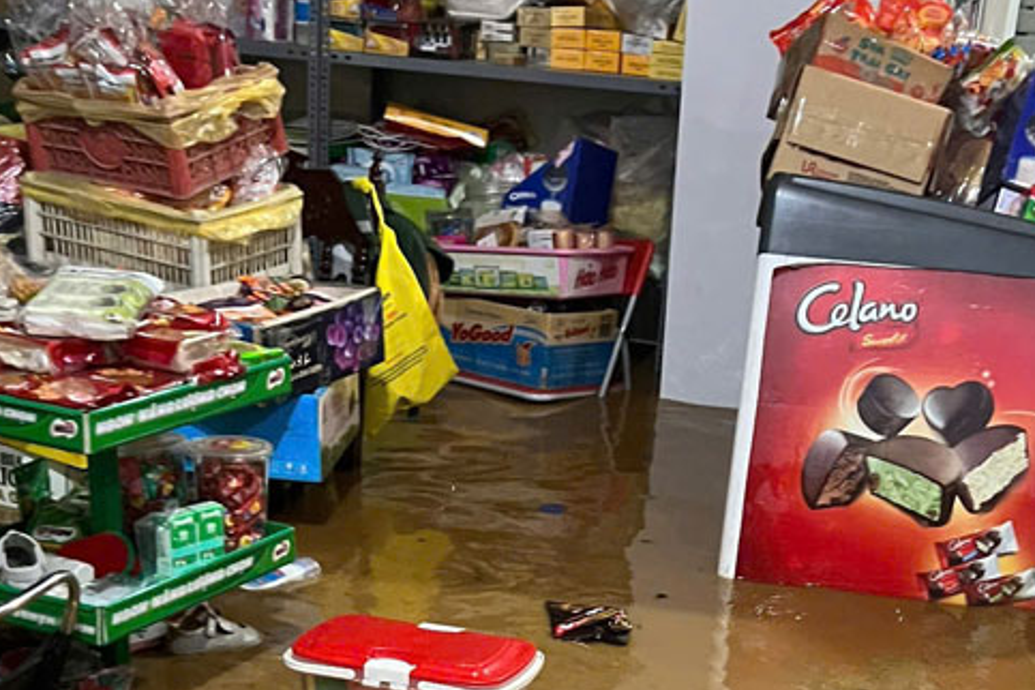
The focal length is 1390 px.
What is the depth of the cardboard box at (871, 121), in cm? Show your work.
Edges: (782, 114), (936, 153)
Actual size ≈ 35.0 cm
Size in the image = √((936 - 782)² + (153 - 114)²) = 159 px
Depth = focal length × actual size / size in the image = 1390 × 35.0 / 159 = 306.0 cm
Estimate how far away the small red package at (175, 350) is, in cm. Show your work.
Edges: (119, 346), (224, 352)
Actual size ≈ 18.8 cm
Size in the image = √((224 - 119)² + (352 - 346)²) = 105 px
Depth = focal length × actual size / size in the image = 1390 × 18.8 / 105 = 248.9 cm
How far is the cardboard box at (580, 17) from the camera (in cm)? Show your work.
Edges: (548, 14), (616, 19)
Actual size ≈ 22.2 cm
Size in the image = √((616 - 548)² + (19 - 14)²) = 68 px
Depth = focal length × actual size / size in the image = 1390 × 22.2 / 68 = 453.8 cm
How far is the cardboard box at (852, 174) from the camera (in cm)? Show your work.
Edges: (766, 171), (924, 186)
Actual size ≈ 35.5 cm
Size in the image = √((924 - 766)² + (186 - 171)²) = 159 px
Depth = focal length × actual size / size in the image = 1390 × 35.5 / 159 = 310.3 cm
